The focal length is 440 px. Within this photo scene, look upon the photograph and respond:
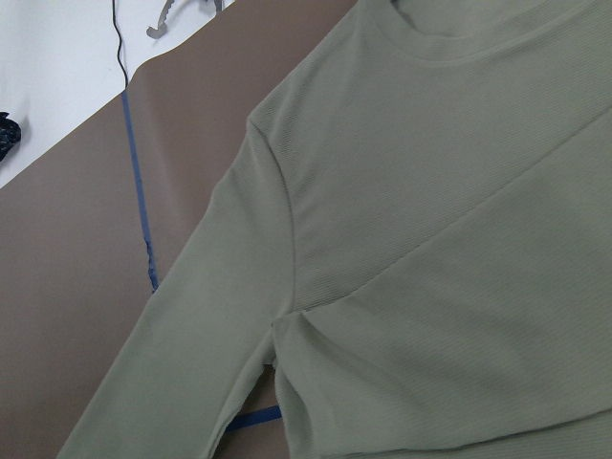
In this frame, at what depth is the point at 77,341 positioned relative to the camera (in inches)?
19.90

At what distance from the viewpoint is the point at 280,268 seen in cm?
38.2

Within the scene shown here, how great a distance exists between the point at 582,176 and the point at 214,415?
0.34 metres

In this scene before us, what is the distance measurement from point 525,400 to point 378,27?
302mm

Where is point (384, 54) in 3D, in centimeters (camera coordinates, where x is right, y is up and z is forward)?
(6.4, 14.4, 36.5)

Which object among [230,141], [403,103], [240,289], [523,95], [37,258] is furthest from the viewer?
[37,258]

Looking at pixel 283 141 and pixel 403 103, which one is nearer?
pixel 403 103

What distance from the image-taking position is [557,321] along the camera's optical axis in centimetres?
27.1

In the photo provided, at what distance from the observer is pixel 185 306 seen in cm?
43.1

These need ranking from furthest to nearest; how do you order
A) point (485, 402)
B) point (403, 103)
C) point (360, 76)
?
point (360, 76)
point (403, 103)
point (485, 402)

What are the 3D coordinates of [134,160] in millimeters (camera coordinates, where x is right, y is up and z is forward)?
(-198, 78, 508)

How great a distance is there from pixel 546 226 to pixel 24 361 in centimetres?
60.0

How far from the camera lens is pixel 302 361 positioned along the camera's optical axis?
13.38 inches

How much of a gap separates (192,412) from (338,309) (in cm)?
17.8

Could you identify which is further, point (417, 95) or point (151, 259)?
point (151, 259)

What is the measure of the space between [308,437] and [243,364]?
0.08 metres

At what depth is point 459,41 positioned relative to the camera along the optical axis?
334 millimetres

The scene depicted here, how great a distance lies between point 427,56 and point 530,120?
0.312 feet

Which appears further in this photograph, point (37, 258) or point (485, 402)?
point (37, 258)

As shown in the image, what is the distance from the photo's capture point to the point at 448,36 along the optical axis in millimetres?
340

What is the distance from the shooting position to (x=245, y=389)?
0.36 meters

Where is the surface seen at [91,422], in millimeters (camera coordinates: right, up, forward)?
(-231, -208, 471)

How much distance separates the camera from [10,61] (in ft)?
3.05
